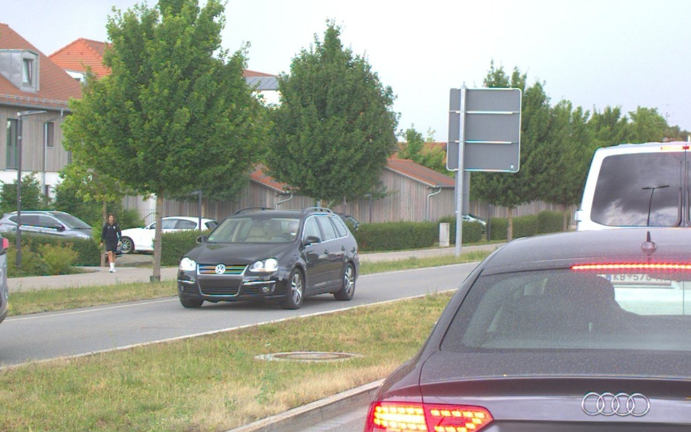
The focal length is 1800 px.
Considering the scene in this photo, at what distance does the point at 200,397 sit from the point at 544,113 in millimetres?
60862

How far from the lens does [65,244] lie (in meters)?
55.8

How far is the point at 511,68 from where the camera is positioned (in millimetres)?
74391

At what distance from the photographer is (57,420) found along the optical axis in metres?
11.6

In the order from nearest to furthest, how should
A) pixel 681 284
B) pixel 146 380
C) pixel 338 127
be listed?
1. pixel 681 284
2. pixel 146 380
3. pixel 338 127

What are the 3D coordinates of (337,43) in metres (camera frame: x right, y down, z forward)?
(-0.25, -4.98, 52.16)

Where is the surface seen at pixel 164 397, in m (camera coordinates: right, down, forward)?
(-1.32, 1.31, 13.06)

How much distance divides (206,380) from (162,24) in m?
26.5

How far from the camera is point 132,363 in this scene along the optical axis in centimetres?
1599

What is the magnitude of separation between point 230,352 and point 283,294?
7.90 m

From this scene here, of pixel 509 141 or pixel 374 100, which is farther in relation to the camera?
pixel 509 141

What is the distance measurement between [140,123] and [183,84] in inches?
51.0

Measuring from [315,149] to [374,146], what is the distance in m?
1.71

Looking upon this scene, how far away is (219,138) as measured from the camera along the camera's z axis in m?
39.3

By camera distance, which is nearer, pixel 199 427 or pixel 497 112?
pixel 199 427

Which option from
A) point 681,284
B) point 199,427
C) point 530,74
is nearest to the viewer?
point 681,284

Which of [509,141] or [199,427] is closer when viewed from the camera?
[199,427]

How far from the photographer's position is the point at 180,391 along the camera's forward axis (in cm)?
1342

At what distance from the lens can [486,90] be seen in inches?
2430

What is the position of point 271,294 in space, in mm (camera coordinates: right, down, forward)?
(-1041, 1099, 25295)

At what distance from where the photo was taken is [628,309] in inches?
232

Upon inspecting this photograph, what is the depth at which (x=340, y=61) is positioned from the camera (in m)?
52.1

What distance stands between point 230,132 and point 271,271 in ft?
48.1
